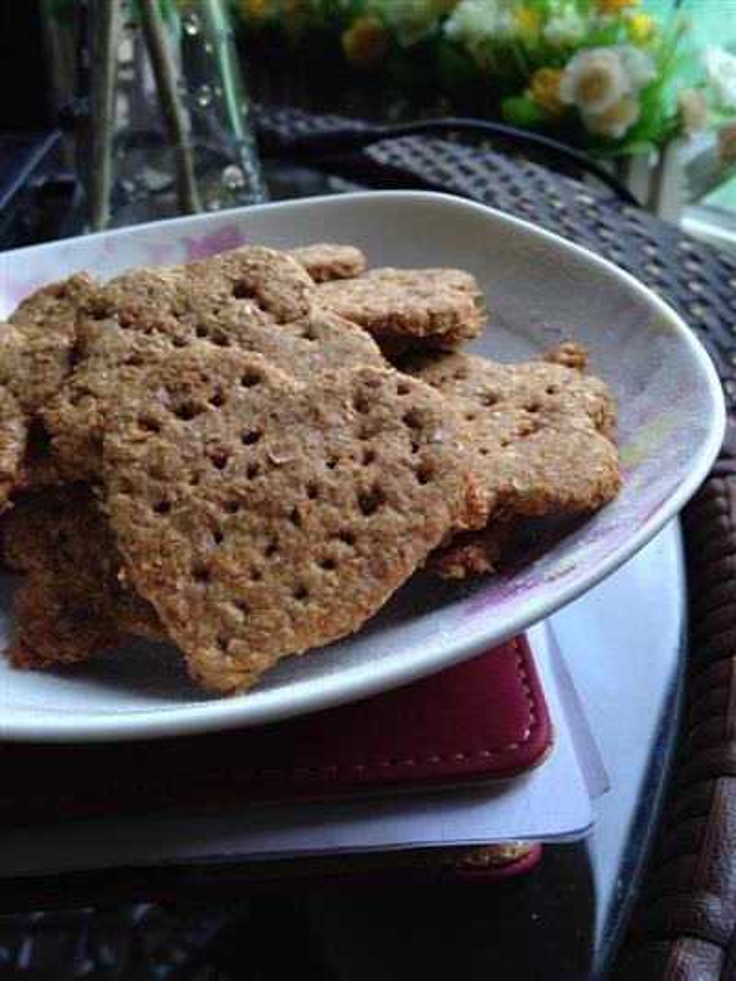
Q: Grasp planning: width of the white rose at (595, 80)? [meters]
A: Roughly 0.038 meters.
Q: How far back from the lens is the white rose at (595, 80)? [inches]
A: 37.3 inches or so.
